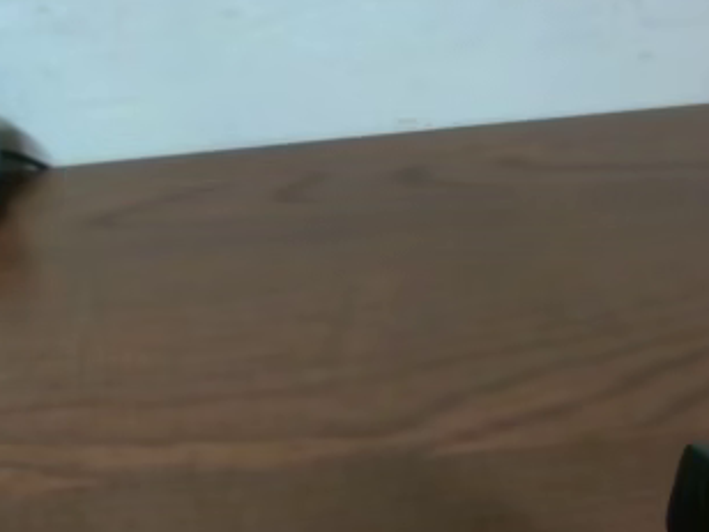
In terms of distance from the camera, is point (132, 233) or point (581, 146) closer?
point (132, 233)

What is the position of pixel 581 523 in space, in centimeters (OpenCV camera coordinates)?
(8.6, 9.9, 29.8)

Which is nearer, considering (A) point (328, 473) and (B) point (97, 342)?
(A) point (328, 473)

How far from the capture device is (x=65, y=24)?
1.780 ft

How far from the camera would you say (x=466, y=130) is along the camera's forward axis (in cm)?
62.1

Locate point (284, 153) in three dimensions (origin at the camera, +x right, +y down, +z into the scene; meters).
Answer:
(-0.058, -0.092, 0.602)

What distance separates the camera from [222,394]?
36.5 centimetres

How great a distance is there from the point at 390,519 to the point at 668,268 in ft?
0.78

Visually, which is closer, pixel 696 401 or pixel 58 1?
pixel 696 401

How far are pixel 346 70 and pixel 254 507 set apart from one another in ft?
1.25

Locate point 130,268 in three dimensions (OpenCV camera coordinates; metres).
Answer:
(-0.144, 0.001, 0.465)

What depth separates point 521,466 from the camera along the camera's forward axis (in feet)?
1.06

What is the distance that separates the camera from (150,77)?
22.52 inches

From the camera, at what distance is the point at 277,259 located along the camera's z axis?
1.528 ft

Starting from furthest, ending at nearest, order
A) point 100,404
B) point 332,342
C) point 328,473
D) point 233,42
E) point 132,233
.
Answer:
point 233,42, point 132,233, point 332,342, point 100,404, point 328,473

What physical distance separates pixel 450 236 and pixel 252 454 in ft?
0.69

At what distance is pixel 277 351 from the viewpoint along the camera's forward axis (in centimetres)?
39.1

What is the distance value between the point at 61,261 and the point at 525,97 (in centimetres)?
38.3

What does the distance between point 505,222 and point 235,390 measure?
21.8 centimetres

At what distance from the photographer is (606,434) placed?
33.6cm

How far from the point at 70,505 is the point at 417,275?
22.8 centimetres

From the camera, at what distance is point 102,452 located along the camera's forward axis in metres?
0.33

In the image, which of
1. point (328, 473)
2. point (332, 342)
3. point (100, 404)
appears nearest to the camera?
point (328, 473)
